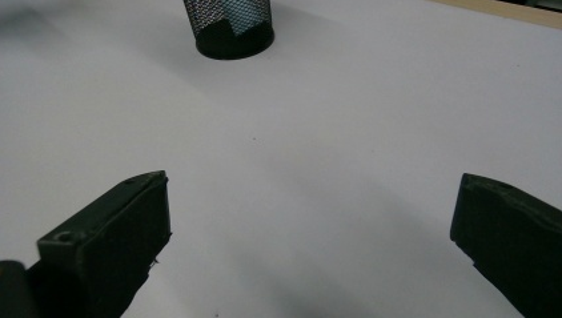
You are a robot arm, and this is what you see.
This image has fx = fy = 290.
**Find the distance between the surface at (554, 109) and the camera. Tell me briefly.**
About 0.204 meters from the camera.

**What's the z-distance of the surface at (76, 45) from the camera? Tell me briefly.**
I'd estimate 0.326 meters.

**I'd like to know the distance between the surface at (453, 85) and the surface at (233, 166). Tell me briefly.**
Around 0.187 meters, point to point.

